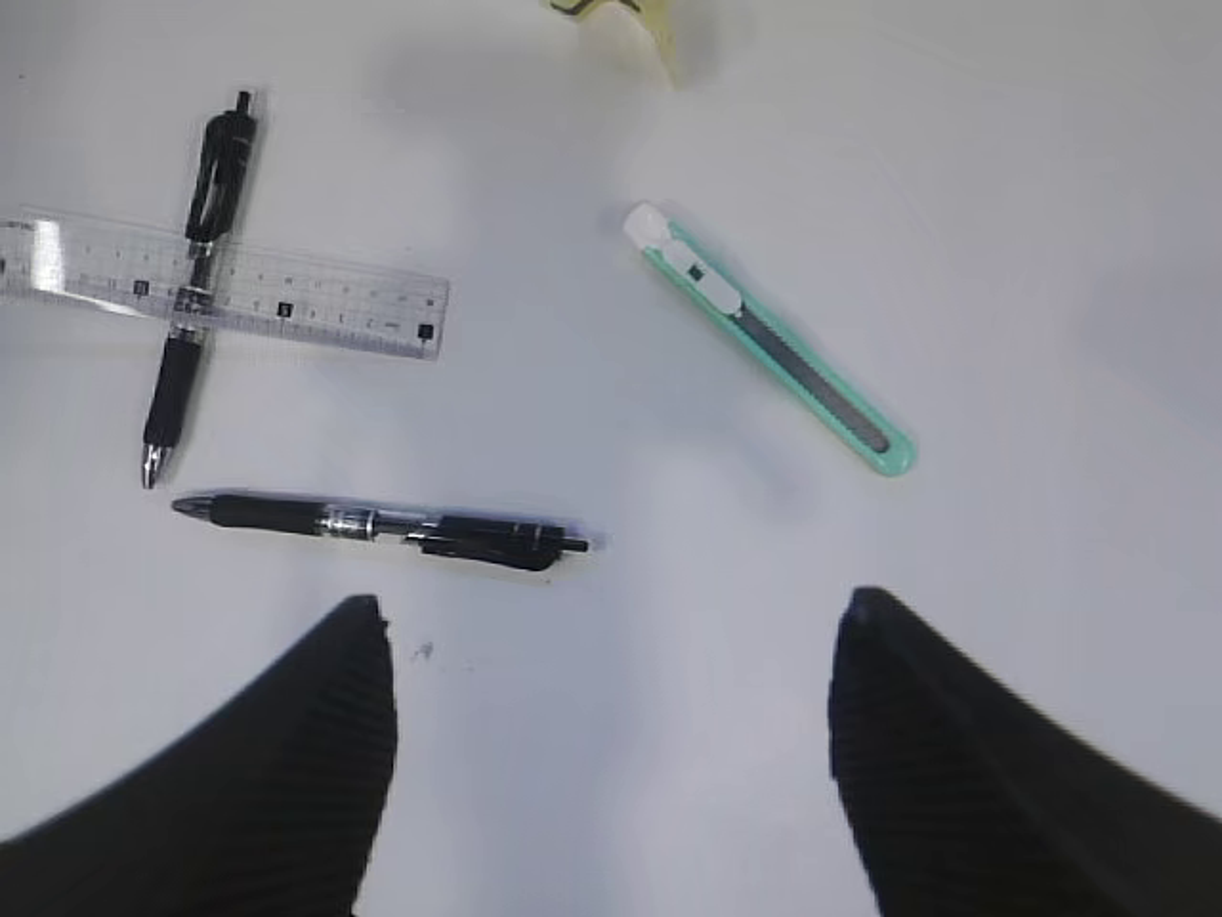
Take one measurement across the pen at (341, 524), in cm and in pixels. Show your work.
Actual size ≈ 14.4 cm
Edge pixels: (172, 504), (576, 552)
Size in the image = sqrt((576 - 172)^2 + (552 - 504)^2) = 407 px
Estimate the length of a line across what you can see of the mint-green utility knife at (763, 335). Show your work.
Actual size ≈ 12.7 cm
Edge pixels: (631, 212), (906, 469)
Size in the image = sqrt((906 - 631)^2 + (469 - 212)^2) = 376 px
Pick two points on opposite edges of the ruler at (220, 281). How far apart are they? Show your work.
Actual size ≈ 3.1 cm
Edge pixels: (213, 327), (227, 242)
Size in the image = sqrt((227 - 213)^2 + (327 - 242)^2) = 86 px
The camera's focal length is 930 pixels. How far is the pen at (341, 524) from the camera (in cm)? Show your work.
Distance = focal length * actual size / size in the image = 930 * 14.4 / 407 = 32.9 cm
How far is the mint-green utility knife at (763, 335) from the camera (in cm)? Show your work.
Distance = focal length * actual size / size in the image = 930 * 12.7 / 376 = 31.4 cm
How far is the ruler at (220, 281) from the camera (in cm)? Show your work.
Distance = focal length * actual size / size in the image = 930 * 3.1 / 86 = 33.5 cm
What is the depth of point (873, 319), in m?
0.326
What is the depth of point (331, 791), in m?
0.096
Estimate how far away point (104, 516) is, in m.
0.341
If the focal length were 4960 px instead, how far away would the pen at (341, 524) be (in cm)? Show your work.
Distance = focal length * actual size / size in the image = 4960 * 14.4 / 407 = 175.5 cm
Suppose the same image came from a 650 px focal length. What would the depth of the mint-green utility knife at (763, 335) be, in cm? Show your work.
Distance = focal length * actual size / size in the image = 650 * 12.7 / 376 = 22.0 cm
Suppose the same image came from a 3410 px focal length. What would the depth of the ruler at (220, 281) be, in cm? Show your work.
Distance = focal length * actual size / size in the image = 3410 * 3.1 / 86 = 122.9 cm
